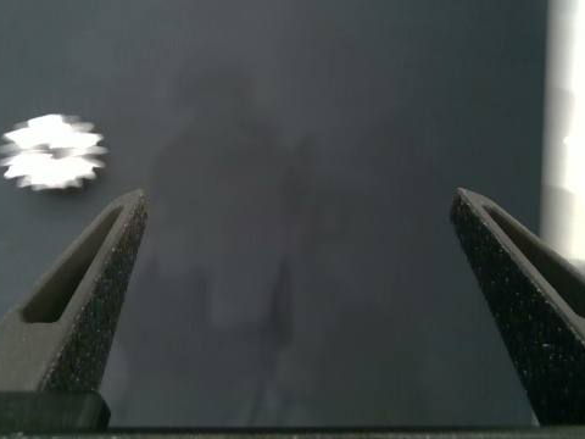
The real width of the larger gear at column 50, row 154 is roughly 3 inches.
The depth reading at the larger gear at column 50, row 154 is 11 inches.
